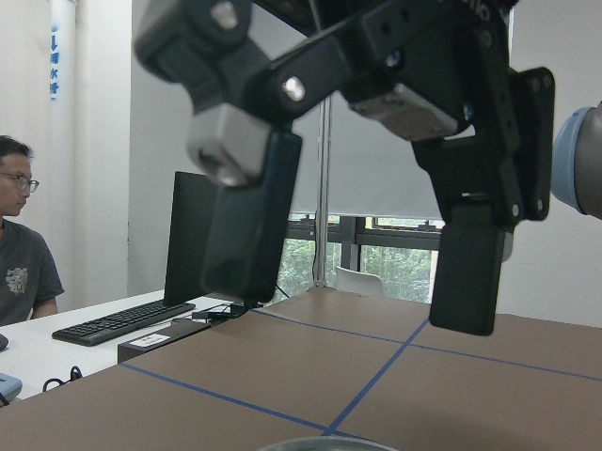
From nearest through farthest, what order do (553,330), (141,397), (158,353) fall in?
(141,397) → (158,353) → (553,330)

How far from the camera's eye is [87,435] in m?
0.532

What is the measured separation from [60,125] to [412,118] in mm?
2594

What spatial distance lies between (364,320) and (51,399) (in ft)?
2.270

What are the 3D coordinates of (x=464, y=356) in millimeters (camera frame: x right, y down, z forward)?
(320, 254, 856)

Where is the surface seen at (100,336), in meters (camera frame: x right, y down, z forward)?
(-0.528, 0.289, 1.148)

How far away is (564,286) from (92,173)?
2.562m

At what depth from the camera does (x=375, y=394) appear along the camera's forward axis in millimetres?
679

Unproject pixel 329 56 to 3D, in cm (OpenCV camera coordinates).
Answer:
(0.7, -4.1, 10.4)

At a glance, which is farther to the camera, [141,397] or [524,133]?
[141,397]

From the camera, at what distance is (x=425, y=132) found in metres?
0.144

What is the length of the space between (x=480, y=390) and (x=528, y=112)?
659 mm

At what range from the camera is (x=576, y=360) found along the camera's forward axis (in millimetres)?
857

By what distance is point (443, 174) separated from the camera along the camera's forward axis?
0.165 m

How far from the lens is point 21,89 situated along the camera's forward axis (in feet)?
7.475

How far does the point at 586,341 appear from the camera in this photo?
3.215 feet

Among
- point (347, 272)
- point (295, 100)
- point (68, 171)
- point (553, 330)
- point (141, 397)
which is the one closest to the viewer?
point (295, 100)

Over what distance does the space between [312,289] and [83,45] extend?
1960 mm

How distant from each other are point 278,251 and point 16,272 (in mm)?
1707

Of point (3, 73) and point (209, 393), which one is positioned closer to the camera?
point (209, 393)

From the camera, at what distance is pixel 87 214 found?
7.941 ft

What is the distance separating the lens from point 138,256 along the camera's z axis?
238.9 cm

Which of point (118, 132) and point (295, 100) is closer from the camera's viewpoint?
point (295, 100)
